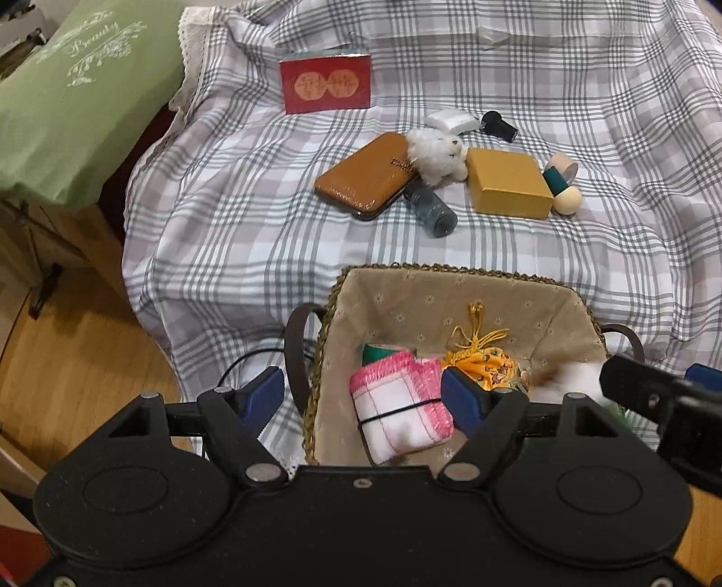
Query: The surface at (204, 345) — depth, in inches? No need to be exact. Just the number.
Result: 14
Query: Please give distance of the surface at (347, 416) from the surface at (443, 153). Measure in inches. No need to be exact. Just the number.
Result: 11
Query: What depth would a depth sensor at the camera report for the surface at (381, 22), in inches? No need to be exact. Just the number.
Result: 16
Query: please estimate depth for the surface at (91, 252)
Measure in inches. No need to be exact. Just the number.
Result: 21
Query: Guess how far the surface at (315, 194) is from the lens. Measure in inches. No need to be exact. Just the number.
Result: 14
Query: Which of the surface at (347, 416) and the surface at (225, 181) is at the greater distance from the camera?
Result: surface at (225, 181)
